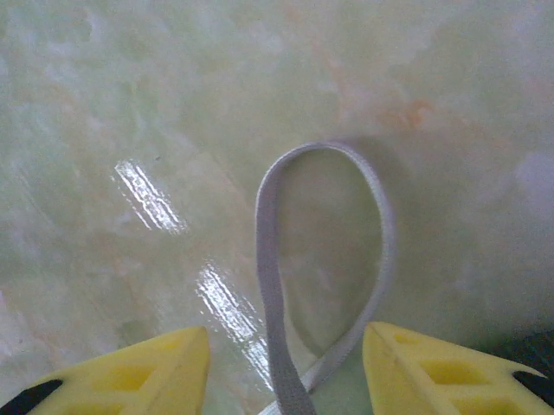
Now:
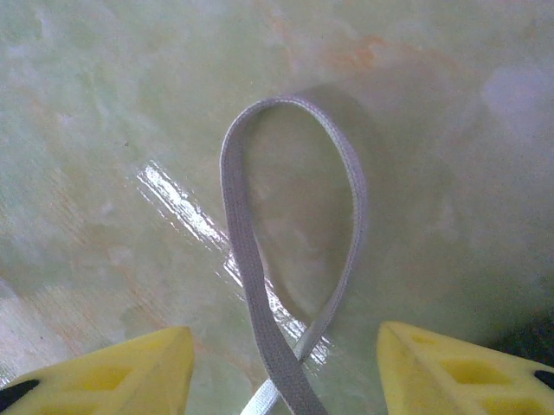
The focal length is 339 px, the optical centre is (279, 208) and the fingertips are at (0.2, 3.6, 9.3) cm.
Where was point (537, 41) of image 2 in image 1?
out of view
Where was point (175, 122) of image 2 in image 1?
[214, 146]
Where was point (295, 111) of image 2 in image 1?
[338, 158]
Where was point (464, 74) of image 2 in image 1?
[501, 150]
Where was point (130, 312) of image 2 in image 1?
[127, 327]
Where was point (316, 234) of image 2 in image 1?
[338, 275]
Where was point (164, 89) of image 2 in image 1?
[208, 113]
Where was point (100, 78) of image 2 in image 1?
[143, 90]
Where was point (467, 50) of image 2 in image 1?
[508, 130]
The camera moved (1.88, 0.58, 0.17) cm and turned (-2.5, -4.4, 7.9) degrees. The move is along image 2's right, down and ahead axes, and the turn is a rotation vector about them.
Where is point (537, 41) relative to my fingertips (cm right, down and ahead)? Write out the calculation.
Match in image 1: out of view, so can't triangulate
Estimated depth ≈ 8.1 cm
Right of the camera = (x - centre x) * depth / focal length = (537 - 279) * 8.1 / 339 = 6.2 cm
Down from the camera = (y - centre y) * depth / focal length = (41 - 208) * 8.1 / 339 = -4.0 cm
From the fingertips = (right, down, depth) - fingertips = (6.2, -4.0, 8.1) - (0.2, 3.6, 9.3) = (6.0, -7.6, -1.2) cm
Between the fingers? no
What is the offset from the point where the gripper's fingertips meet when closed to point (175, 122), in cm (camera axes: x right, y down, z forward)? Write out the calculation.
Match in image 1: (214, 146)
Lens distortion: small
Without the rotation = (214, 146) rotated by (2.5, 4.4, -7.9) degrees = (231, 139)
Parallax in x = 231 - 175 = 56 px
Pixels from centre = 231 - 279 = -48 px
Depth = (focal length * move right - pixels from centre * move ahead) / parallax = (339 * 1.88 - (-48) * 0.17) / 56 = (637.32 - (-8.16)) / 56 = 645.48 / 56 = 11.5 cm
Right of the camera = (x - centre x) * depth / focal length = (175 - 279) * 11.5 / 339 = -3.5 cm
Down from the camera = (y - centre y) * depth / focal length = (122 - 208) * 11.5 / 339 = -2.9 cm
From the fingertips = (right, down, depth) - fingertips = (-3.5, -2.9, 11.5) - (0.2, 3.6, 9.3) = (-3.7, -6.5, 2.2) cm
Between the fingers? no
